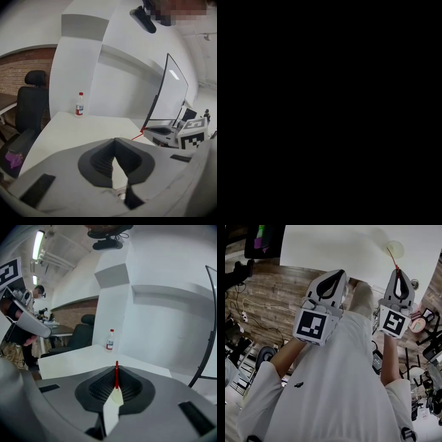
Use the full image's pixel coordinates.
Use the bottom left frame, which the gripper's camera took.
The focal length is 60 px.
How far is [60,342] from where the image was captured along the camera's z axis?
2.135 metres

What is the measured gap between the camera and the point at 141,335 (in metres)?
0.636

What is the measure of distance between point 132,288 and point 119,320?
0.376 metres

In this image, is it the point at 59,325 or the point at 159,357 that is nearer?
the point at 159,357

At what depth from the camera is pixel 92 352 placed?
56.6 centimetres

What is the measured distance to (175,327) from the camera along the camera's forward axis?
0.420m

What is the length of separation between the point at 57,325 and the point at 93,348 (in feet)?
6.764

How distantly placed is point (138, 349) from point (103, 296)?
74.6cm

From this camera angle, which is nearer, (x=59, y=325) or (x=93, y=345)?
(x=93, y=345)

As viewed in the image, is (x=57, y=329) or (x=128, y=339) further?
(x=57, y=329)

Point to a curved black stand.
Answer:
(212, 340)

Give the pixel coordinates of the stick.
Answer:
[117, 375]

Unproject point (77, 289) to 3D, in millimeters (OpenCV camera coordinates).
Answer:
(-718, -991, 1233)

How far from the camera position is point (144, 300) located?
586 millimetres

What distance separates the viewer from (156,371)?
0.349 meters

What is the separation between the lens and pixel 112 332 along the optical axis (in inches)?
22.59

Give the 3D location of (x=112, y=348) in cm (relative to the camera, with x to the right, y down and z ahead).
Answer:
(4.5, 16.0, 65.0)

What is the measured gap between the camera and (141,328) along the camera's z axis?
0.629 m

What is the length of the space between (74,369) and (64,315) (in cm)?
234.1
